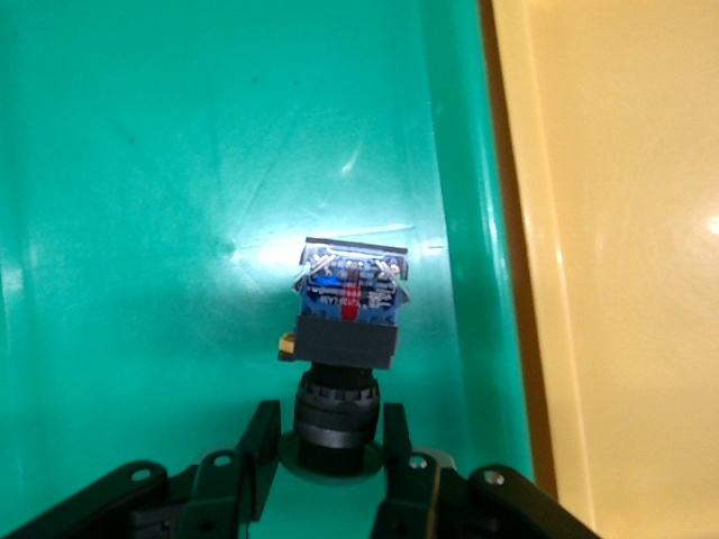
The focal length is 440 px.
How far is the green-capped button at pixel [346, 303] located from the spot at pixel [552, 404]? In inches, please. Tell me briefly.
Just about 4 inches.

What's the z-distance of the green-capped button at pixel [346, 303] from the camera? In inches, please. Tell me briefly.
About 5 inches from the camera.

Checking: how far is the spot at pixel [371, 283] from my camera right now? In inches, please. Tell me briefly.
Maybe 5 inches.

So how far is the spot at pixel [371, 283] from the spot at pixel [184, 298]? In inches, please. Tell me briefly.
Looks like 4 inches.

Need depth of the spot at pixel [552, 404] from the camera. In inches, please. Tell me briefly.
7 inches from the camera.

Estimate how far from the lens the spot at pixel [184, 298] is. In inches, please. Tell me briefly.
8 inches from the camera.

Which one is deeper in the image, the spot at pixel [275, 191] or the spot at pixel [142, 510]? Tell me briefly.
The spot at pixel [275, 191], by depth.

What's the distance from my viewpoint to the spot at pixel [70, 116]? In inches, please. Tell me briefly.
It's about 8 inches away.

